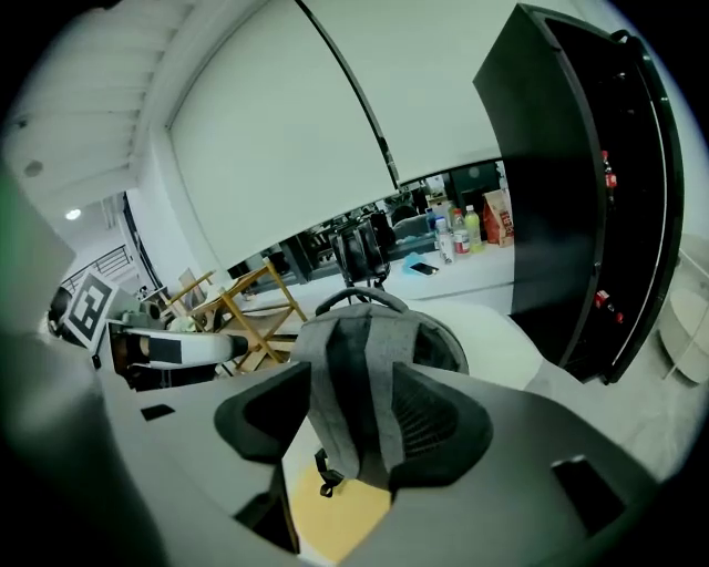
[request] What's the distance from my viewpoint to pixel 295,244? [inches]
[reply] The camera is 45.2 inches from pixel 295,244.
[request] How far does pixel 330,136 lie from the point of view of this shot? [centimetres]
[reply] Roughly 66.0 centimetres from the viewpoint.
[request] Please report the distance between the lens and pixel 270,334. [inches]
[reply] I'd estimate 24.0 inches.
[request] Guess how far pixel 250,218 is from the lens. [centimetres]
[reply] It's roughly 104.2 centimetres from the lens.
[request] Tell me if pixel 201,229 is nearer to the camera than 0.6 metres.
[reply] nope
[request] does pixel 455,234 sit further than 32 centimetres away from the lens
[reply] yep
